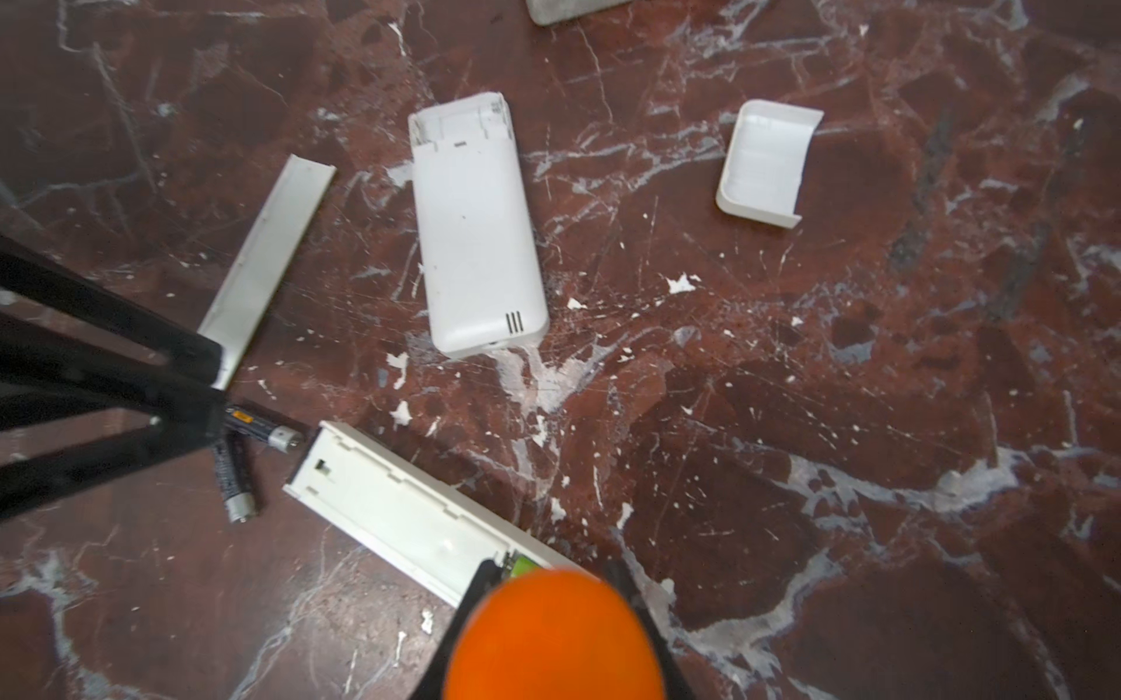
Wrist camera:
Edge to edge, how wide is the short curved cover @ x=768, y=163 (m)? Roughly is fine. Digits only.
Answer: 0.04
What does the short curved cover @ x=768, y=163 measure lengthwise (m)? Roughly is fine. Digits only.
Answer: 0.06
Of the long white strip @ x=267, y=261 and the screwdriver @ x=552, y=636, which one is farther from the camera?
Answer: long white strip
